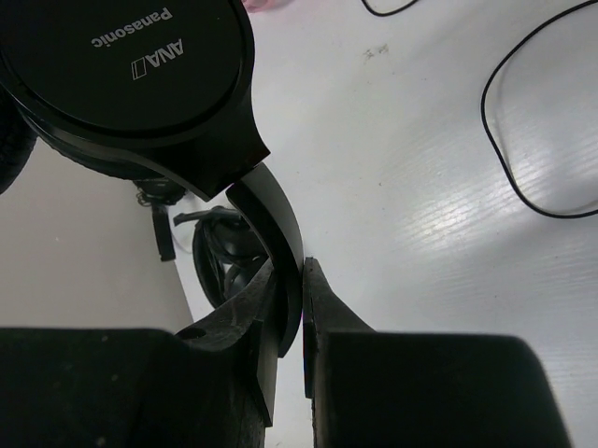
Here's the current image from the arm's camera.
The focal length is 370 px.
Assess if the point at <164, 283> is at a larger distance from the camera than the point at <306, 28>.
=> Yes
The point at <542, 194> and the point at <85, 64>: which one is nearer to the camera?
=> Comparing the point at <542, 194> with the point at <85, 64>, the nearer to the camera is the point at <85, 64>.
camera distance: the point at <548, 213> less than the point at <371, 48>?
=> Yes
